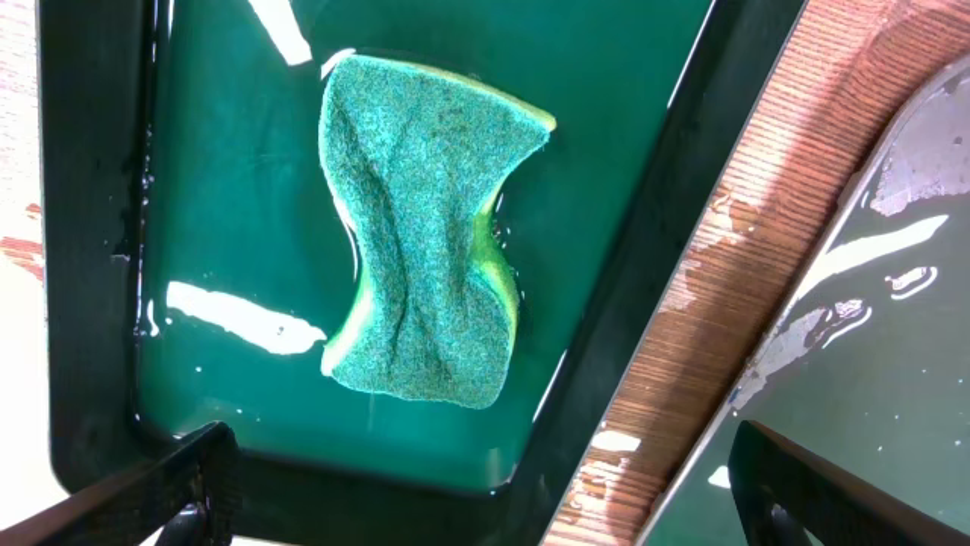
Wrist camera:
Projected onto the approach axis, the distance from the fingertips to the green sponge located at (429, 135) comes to 0.08 metres.
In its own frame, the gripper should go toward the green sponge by 0.02 metres left and 0.04 metres up.
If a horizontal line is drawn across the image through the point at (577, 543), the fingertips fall above it.
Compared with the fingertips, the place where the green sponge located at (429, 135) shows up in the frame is higher.
